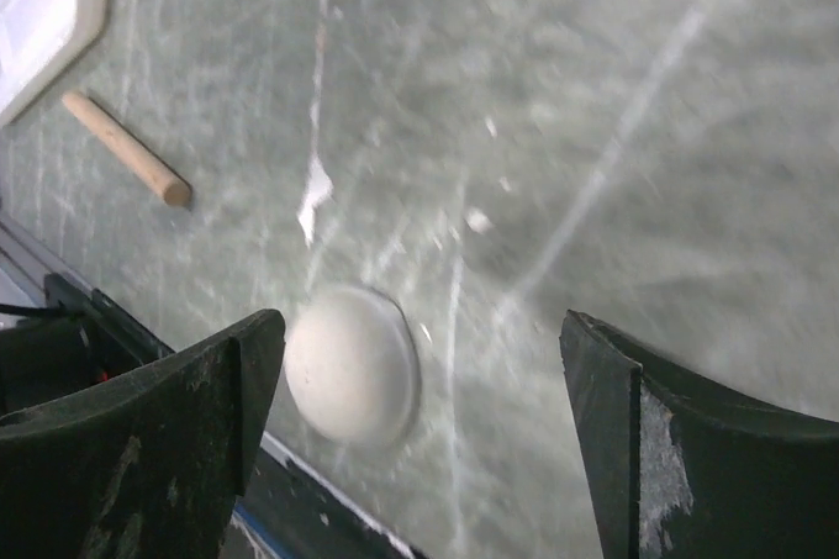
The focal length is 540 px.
**Question:** Give a pixel on the grey-white lid, and its distance along the optical axis in cm.
**Answer:** (27, 15), 39.6 centimeters

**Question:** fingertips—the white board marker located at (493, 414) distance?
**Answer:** Not in frame

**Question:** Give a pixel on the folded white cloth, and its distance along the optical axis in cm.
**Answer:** Folded white cloth not visible

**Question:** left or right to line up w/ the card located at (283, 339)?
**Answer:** Not found

**Question:** Is the white round dome located at (352, 364) at a distance of less than 3 centimeters from the tips of the gripper fingers? Write 1 for yes and 0 for no.
**Answer:** 0

